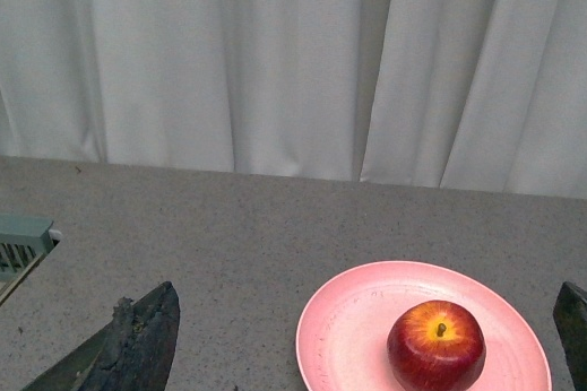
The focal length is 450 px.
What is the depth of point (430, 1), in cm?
56.1
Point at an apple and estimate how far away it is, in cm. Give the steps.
Pixel: (436, 342)
Opposite edges: (392, 373), (479, 327)
Span in pixels = √((479 − 392)² + (373 − 327)²) = 98 px
Physical span ≈ 8.1 cm
Distance from the camera = focal length × physical span / span in pixels = 450 × 8.1 / 98 = 37.2 cm
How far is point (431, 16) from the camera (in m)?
0.573
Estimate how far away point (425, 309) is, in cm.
38.2
